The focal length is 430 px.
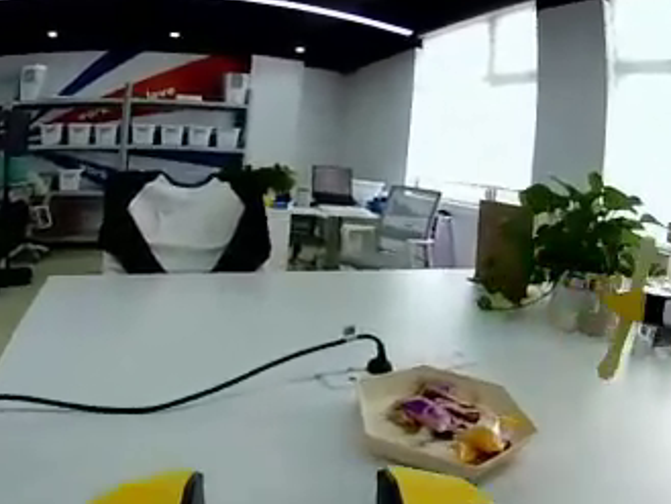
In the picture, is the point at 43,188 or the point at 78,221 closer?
the point at 43,188

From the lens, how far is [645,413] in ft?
1.621

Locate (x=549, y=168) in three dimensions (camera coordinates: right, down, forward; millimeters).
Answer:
(1499, -597, 2695)

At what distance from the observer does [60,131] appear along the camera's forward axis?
3.938 m

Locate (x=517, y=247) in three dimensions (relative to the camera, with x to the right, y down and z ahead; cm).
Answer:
(45.5, -1.6, 100.7)

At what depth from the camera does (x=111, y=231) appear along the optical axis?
0.980 m

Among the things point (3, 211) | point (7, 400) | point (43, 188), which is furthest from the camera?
point (43, 188)

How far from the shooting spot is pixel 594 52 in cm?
223.7

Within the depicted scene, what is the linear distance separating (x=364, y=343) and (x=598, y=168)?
2405 mm

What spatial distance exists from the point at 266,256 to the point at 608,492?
991mm

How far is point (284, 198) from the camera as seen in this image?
3.127m

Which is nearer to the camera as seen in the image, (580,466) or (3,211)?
(580,466)

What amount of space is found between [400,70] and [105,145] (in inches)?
131.78

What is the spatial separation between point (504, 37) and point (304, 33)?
251.8 cm

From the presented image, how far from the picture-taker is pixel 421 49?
408.0 centimetres

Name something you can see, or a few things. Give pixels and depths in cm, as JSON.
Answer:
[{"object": "shallow hexagonal paper tray", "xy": [443, 419], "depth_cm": 41.8}, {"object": "white tabletop", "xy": [241, 474], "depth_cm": 34.1}]

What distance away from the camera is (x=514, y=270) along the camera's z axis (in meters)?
1.072

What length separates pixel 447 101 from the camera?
3.759 m
